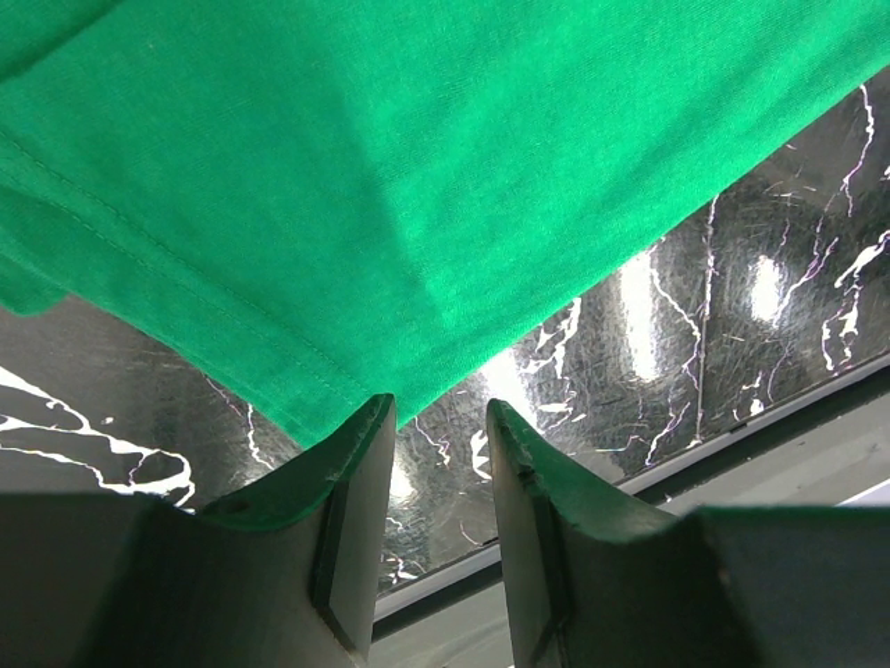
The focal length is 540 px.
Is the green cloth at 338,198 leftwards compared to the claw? yes
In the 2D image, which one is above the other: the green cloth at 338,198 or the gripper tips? the green cloth at 338,198
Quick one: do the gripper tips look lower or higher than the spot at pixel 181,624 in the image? higher
